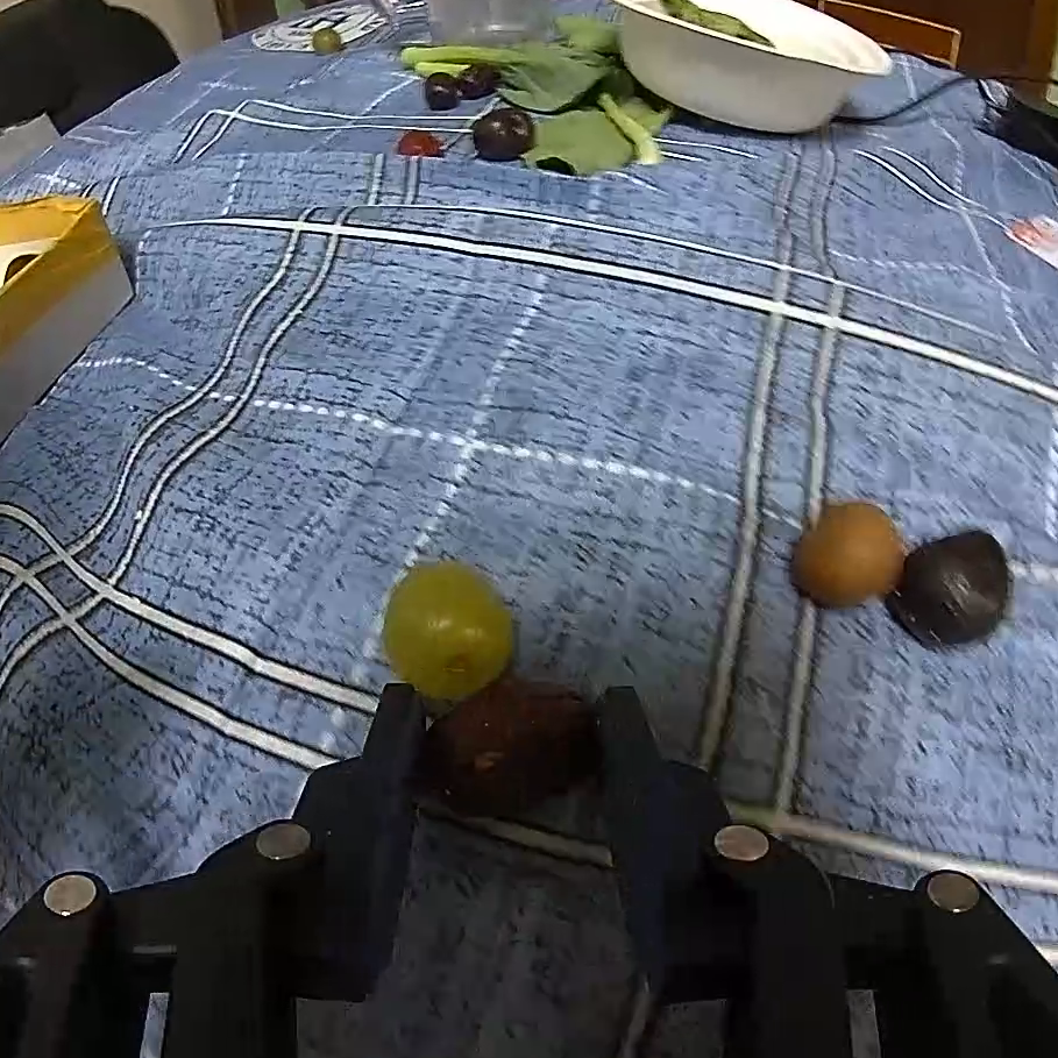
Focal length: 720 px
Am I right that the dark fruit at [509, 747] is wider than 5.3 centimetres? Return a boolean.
false

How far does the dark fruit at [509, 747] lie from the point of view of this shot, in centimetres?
11.1 centimetres

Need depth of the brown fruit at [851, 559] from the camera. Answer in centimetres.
12.7 centimetres

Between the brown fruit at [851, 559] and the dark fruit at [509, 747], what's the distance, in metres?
0.075 metres

